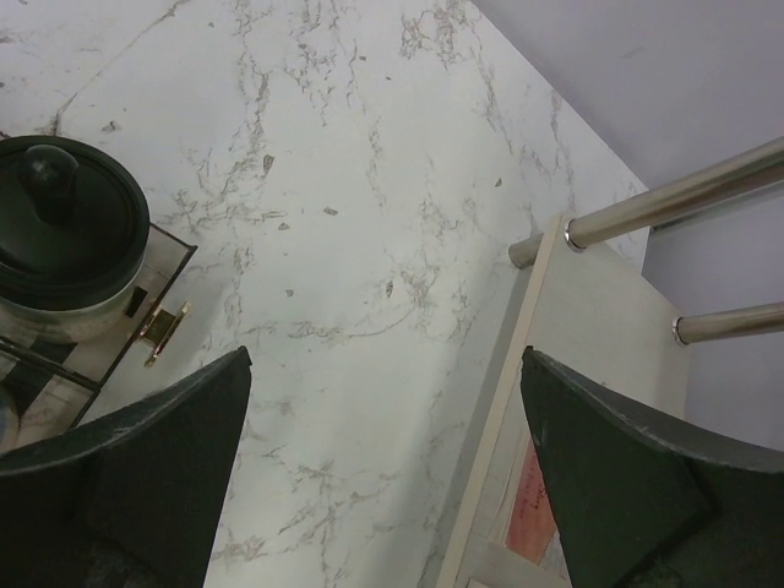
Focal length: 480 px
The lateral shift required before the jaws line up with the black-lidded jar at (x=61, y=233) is 11.4 centimeters to the left.
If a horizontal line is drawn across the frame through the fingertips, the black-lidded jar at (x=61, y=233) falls above it.
